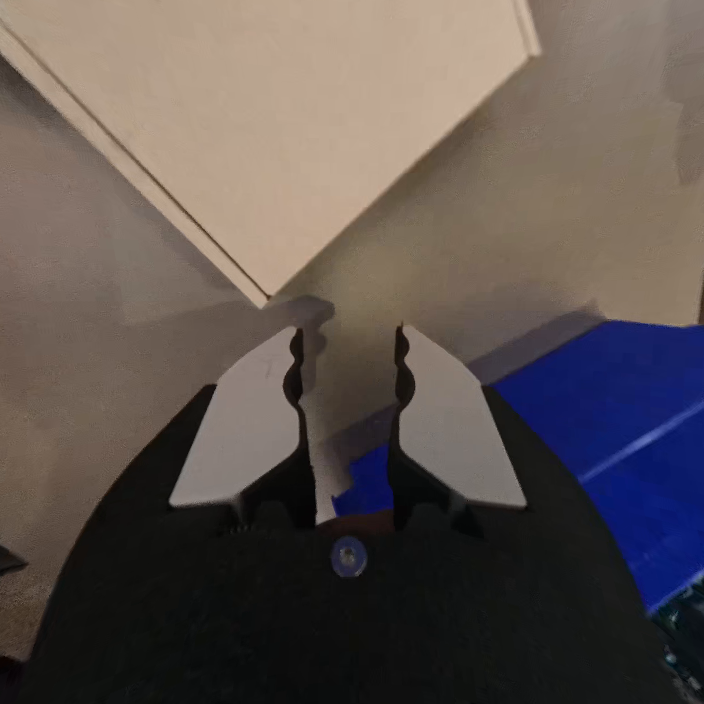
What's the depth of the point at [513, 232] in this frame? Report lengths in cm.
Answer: 20.7 cm
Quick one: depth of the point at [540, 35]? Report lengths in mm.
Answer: 170 mm
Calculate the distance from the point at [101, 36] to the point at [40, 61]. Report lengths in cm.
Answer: 1.8 cm
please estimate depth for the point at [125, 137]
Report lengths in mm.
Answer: 93 mm
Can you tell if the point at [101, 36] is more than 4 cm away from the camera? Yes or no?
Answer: yes
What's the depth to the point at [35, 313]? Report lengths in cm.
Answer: 14.3 cm
